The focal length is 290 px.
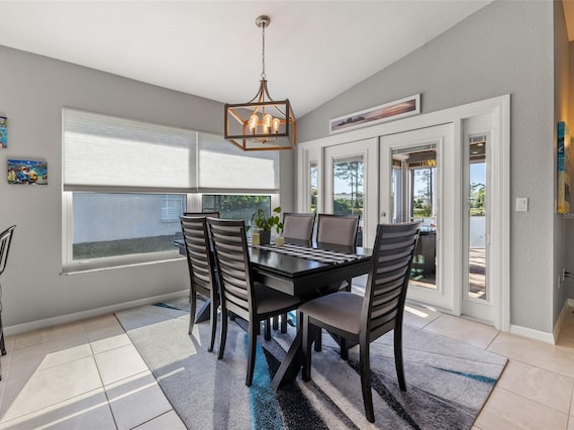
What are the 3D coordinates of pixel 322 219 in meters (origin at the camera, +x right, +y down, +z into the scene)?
(0.36, 0.05, 3.02)

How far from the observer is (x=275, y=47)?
2.95 meters

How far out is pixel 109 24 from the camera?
7.72 ft

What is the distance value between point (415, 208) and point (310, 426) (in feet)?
8.71

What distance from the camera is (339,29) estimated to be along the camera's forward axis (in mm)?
2805

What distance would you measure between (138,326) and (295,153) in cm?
328

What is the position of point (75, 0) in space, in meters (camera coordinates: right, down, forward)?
(-1.55, -1.57, 2.09)

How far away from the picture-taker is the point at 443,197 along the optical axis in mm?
3227

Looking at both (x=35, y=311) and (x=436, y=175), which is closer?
(x=35, y=311)

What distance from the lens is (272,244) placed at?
2.73 meters

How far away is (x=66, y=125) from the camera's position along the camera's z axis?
9.10 ft

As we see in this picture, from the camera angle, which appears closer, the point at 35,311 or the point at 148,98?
the point at 35,311

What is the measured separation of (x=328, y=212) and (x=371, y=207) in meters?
0.70

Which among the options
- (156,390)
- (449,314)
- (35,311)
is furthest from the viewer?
(449,314)

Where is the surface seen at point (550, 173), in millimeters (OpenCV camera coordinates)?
(2157, -344, 2497)

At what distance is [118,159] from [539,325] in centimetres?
428

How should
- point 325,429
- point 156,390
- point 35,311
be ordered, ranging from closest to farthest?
point 325,429 < point 156,390 < point 35,311

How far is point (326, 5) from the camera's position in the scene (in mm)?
2480

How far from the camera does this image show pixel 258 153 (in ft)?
14.4

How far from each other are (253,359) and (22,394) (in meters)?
1.43

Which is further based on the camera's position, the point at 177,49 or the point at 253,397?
the point at 177,49

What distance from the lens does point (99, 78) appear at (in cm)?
295

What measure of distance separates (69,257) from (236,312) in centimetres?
203
